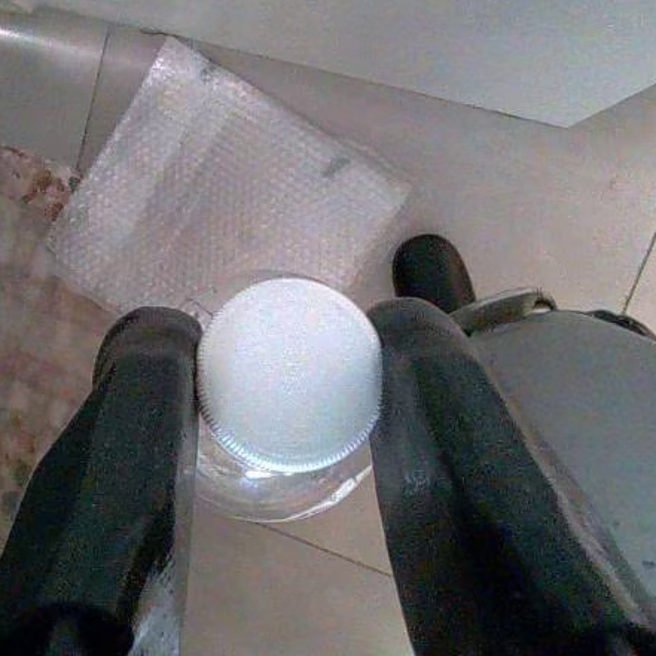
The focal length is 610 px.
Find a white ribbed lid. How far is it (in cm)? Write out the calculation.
Pixel: (289, 351)
Edge pixels: (289, 278), (289, 472)
Size in pixels = 472 − 278 = 194 px
True size ≈ 2.8 cm
Distance = focal length × true size ÷ size in pixels = 610 × 2.8 ÷ 194 = 8.8 cm
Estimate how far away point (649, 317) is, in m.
0.586
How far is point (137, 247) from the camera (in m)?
0.674
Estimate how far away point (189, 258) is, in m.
0.656
